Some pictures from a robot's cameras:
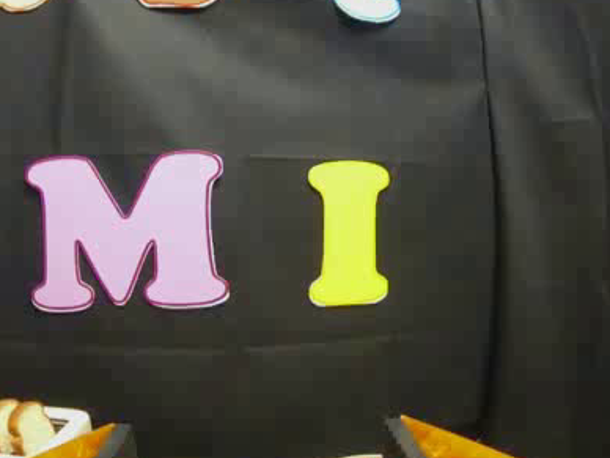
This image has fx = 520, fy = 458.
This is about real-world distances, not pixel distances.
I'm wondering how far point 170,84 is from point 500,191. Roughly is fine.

30 in.

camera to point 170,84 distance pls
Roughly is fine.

35 in.

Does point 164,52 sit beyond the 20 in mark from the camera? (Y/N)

Y.

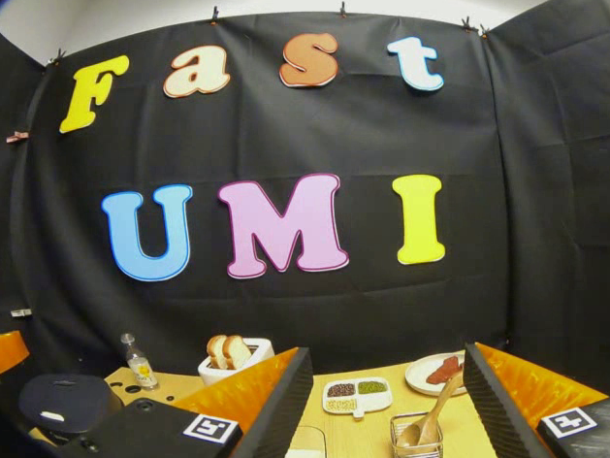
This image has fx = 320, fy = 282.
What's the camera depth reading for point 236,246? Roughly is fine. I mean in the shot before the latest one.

36 in.

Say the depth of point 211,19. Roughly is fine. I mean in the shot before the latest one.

37 in.

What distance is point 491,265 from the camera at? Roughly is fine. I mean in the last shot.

37 in.

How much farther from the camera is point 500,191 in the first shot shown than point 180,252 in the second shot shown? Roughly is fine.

8 in.

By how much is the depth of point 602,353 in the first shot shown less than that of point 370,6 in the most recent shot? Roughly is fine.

7 in.

